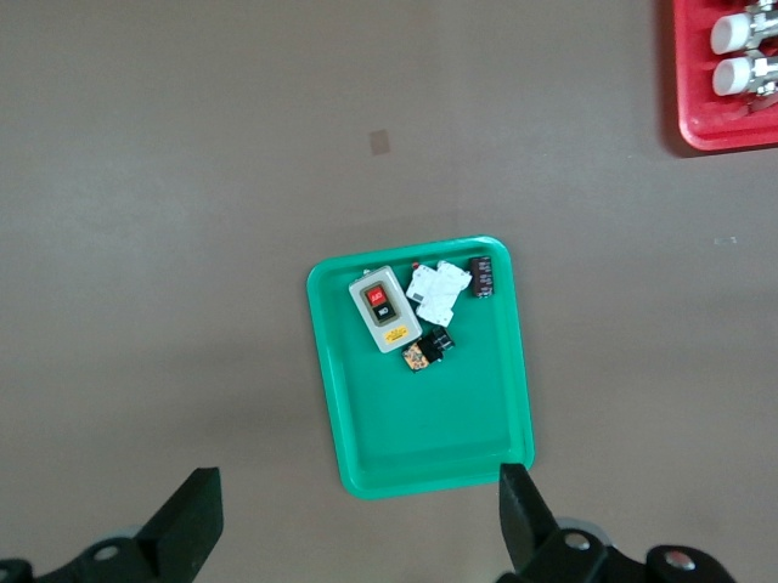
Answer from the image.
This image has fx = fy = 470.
(1) need width of the green tray at (435, 428)
I need it in centimeters. Tell me briefly.
Solution: It measures about 26.5 centimeters.
(2) Calculate the distance from the green tray at (435, 428) to the shallow glossy red plastic tray at (714, 122). I need it in centimeters. Tell me briefly.
Solution: roughly 54.7 centimeters
(3) Depth of the shallow glossy red plastic tray at (714, 122) from the viewer (centimeters)? Tell me briefly.
Solution: 60.7 centimeters from the camera.
